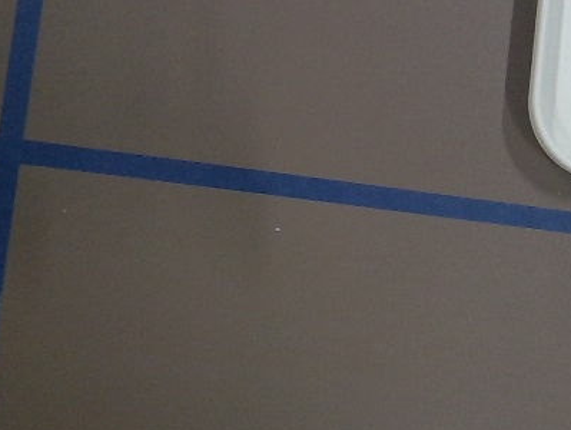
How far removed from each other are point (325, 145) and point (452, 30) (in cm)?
7.7

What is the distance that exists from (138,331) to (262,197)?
0.076 m

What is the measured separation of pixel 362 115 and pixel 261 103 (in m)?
0.044

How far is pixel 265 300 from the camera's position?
11.12 inches

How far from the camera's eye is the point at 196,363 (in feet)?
0.918

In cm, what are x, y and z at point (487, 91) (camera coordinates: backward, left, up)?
(-29.0, -9.0, 5.5)

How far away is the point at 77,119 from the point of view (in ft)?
0.939

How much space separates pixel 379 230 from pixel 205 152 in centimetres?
8.1

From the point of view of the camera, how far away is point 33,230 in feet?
0.927

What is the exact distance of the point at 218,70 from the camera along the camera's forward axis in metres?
0.289

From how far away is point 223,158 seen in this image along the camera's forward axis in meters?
0.286

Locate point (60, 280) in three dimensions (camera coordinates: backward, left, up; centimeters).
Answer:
(-28.1, 9.1, -2.7)

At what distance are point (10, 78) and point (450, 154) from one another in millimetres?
186

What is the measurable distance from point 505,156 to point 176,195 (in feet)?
0.472

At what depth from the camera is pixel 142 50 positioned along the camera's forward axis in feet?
0.948

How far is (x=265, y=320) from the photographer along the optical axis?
0.924 ft

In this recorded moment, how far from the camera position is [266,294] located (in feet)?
0.927

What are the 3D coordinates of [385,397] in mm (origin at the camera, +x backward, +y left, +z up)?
(-280, -43, -78)
